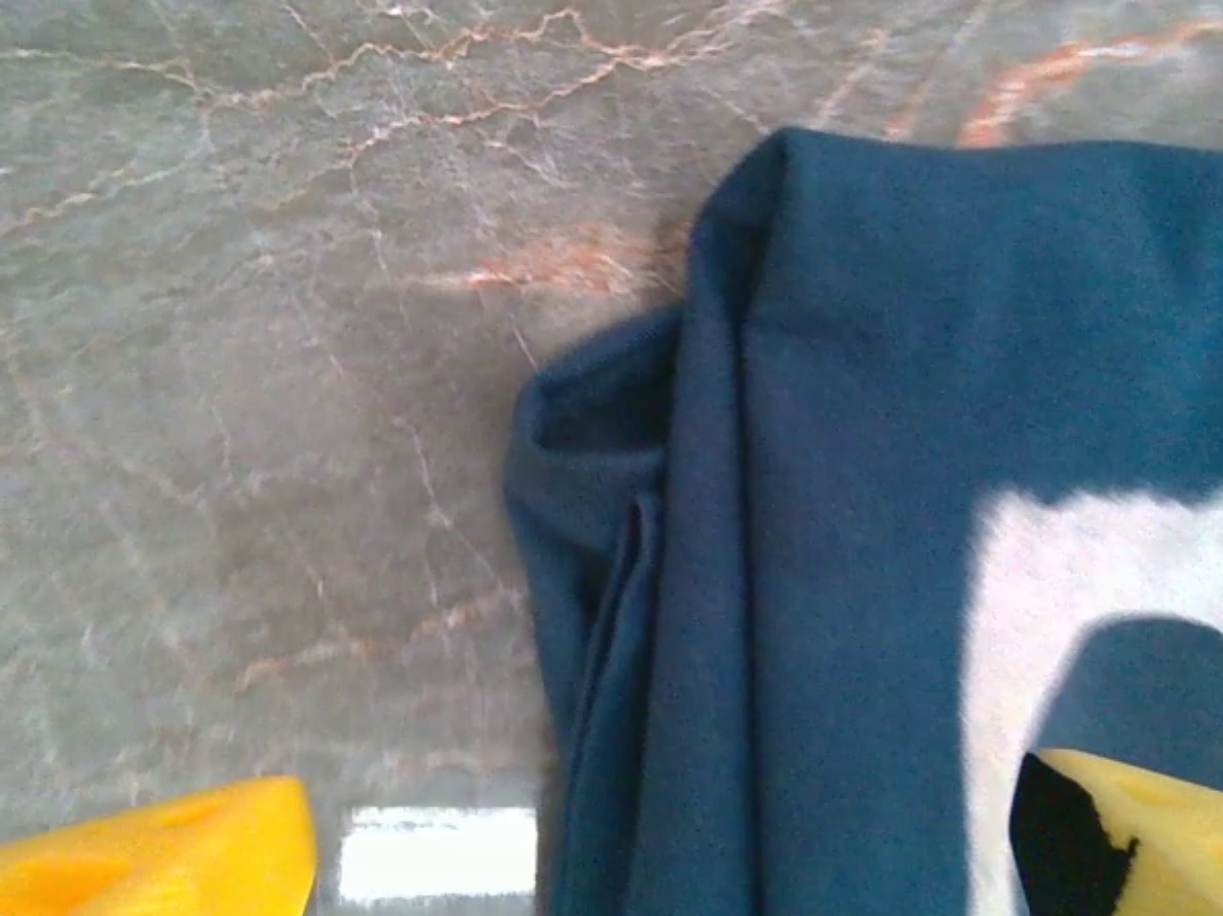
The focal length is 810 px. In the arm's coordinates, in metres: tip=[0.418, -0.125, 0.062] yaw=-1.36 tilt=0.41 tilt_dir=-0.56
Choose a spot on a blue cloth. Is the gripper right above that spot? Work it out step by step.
Blue cloth: pixel (917, 330)
Where the gripper would land: (606, 701)
Gap right in the image ~ 0.045 m
Gap up in the image ~ 0.054 m
Image right, in the arm's axes = (cos(yaw), sin(yaw)) = (cos(-1.36), sin(-1.36)) = (0.209, -0.978)
Image up, in the arm's axes = (-sin(yaw), cos(yaw)) = (0.978, 0.209)
Move = gap right * image right + gap up * image up = 0.045 * (0.209, -0.978) + 0.054 * (0.978, 0.209) = (0.062, -0.033) m
Target = tip + move = (0.418, -0.125) + (0.062, -0.033) = (0.480, -0.158) m
Distance to move = sqrt(0.062**2 + (-0.033)**2) = 0.070 m
Lined up (within 0.02 m)? 0.070 >= 0.02, so no
